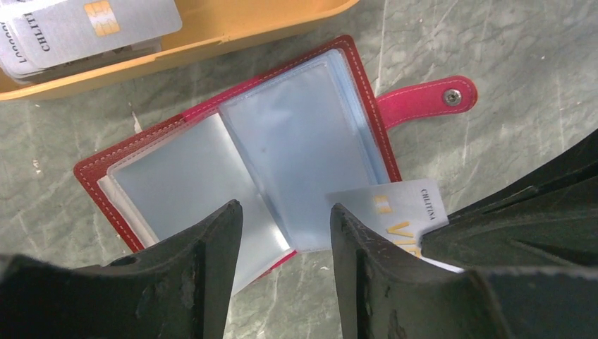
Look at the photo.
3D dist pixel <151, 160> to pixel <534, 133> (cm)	26.8
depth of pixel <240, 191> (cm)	16.9
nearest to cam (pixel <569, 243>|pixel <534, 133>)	pixel <569, 243>
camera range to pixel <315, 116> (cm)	16.5
